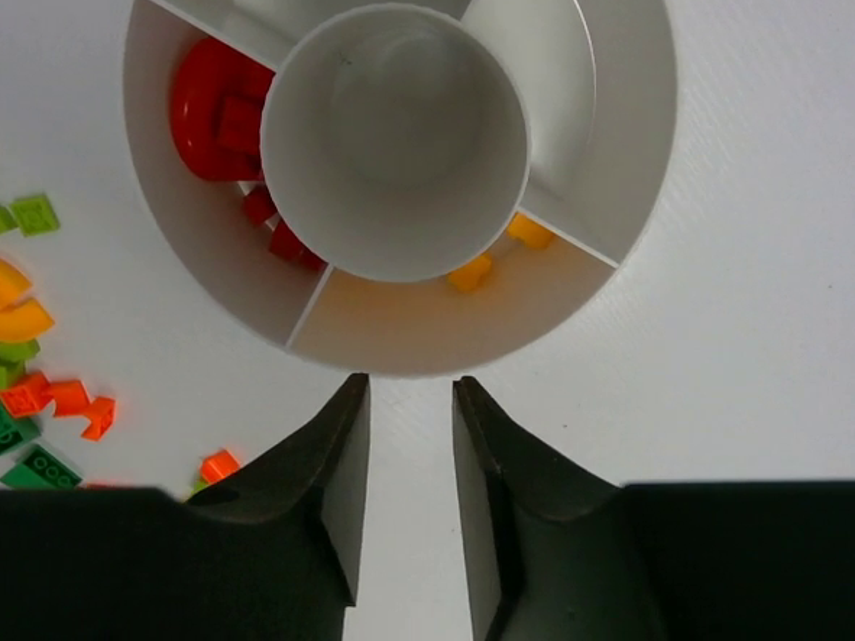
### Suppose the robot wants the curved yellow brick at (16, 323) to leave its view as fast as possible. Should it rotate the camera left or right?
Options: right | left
right

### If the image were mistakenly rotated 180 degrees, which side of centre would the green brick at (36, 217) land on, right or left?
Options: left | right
right

